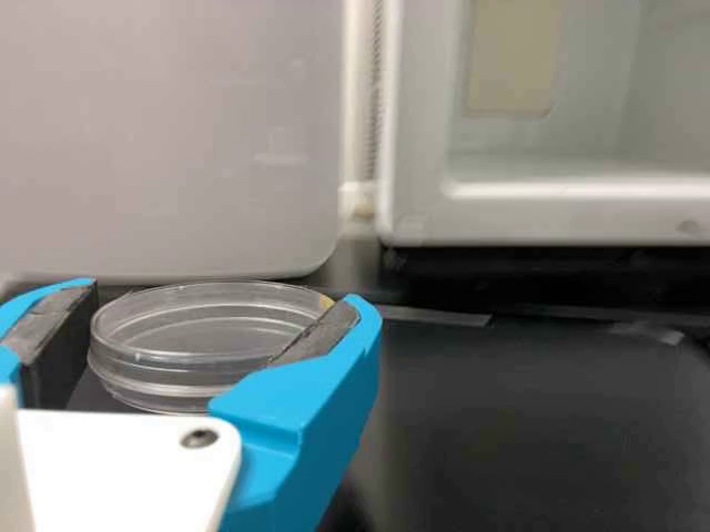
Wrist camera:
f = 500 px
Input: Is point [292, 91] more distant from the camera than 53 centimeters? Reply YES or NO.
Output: NO.
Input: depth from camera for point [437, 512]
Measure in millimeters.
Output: 161 millimeters.
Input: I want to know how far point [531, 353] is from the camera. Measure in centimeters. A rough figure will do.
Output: 26 centimeters.
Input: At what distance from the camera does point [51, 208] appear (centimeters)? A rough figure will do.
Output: 34 centimeters.
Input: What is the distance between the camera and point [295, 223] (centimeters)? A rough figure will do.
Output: 36 centimeters.
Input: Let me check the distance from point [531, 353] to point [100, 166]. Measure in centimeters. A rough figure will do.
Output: 29 centimeters.
